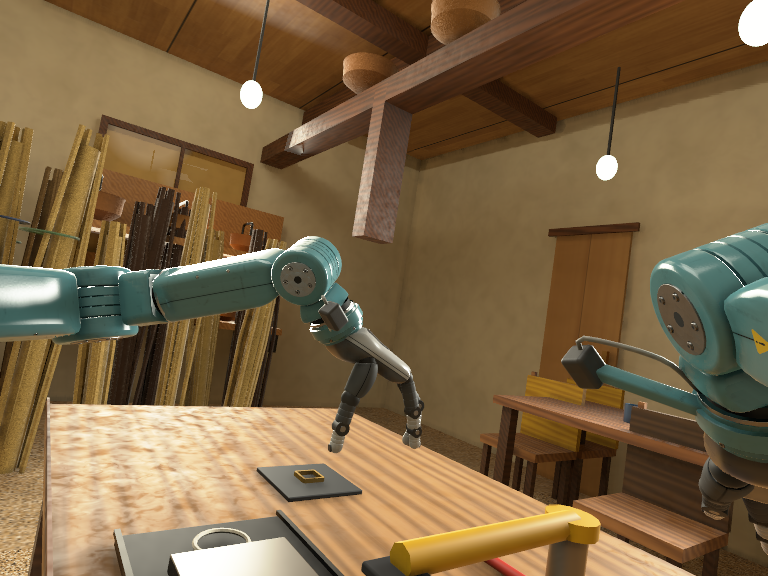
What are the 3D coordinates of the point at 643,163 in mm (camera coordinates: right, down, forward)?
(2190, -1051, 3980)

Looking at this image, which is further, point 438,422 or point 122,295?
point 438,422

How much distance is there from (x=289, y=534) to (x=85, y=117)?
4768 mm

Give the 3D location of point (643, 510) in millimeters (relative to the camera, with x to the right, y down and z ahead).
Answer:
(1147, 983, 2084)

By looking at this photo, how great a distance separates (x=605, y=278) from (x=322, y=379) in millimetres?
3356

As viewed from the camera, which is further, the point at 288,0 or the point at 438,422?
the point at 438,422

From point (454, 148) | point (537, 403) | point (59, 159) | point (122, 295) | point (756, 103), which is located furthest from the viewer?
point (454, 148)

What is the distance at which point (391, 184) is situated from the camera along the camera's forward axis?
130.80 inches

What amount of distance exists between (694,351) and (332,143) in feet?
13.987

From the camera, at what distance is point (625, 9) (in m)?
2.055

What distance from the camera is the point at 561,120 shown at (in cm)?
472.5

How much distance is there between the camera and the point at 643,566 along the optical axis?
0.756 meters

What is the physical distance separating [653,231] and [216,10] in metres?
3.950

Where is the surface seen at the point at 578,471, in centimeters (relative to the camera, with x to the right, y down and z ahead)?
(128.7, 121.4, 312.1)

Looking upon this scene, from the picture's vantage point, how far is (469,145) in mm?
5727

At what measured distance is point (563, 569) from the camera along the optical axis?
1.492 feet

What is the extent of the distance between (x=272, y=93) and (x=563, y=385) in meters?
4.172

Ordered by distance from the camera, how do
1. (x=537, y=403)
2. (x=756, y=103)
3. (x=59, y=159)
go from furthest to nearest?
(x=59, y=159) > (x=756, y=103) > (x=537, y=403)

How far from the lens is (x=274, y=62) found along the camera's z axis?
175.91 inches

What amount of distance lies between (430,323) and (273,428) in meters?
4.641

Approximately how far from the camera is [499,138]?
5372 millimetres

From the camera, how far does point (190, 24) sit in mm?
4047

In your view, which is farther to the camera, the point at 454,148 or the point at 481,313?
the point at 454,148
